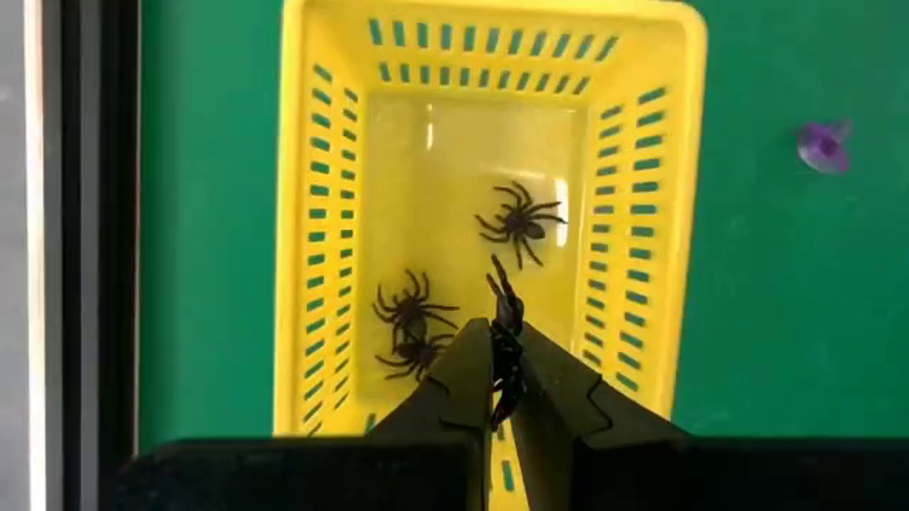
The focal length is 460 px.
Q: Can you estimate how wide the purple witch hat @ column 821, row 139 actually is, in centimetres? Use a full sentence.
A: The purple witch hat @ column 821, row 139 is roughly 1.8 cm across.
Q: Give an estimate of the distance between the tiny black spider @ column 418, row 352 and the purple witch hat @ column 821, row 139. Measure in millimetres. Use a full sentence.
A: The distance separating the tiny black spider @ column 418, row 352 and the purple witch hat @ column 821, row 139 is roughly 184 mm.
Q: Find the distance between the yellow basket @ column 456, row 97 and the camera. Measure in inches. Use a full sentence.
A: Looking through the camera, the yellow basket @ column 456, row 97 is about 6.9 in away.
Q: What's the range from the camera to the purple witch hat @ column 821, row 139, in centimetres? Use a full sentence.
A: The purple witch hat @ column 821, row 139 appears at a camera distance of 18.4 cm.
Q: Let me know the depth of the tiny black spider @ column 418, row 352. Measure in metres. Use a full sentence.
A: Along the camera's viewing axis, the tiny black spider @ column 418, row 352 is 0.181 m out.
